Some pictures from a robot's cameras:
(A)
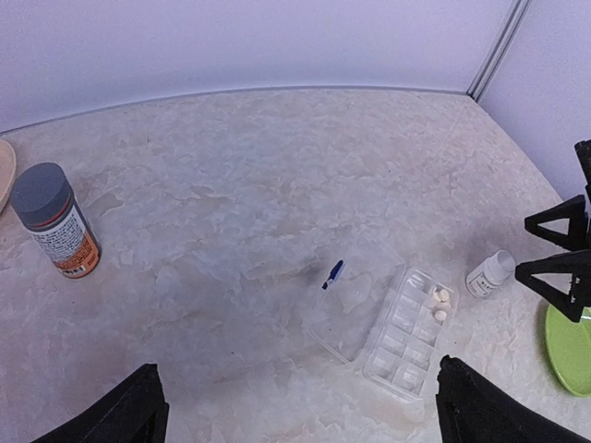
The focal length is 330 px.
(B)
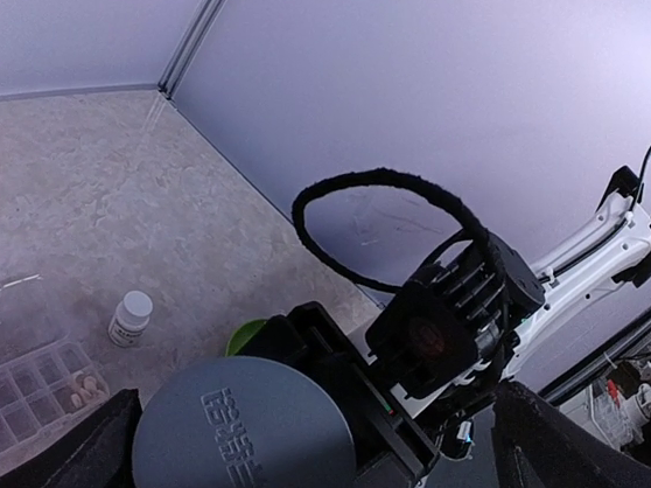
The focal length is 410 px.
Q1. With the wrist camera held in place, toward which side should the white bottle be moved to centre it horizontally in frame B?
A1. right

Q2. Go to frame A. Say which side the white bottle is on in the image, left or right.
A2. right

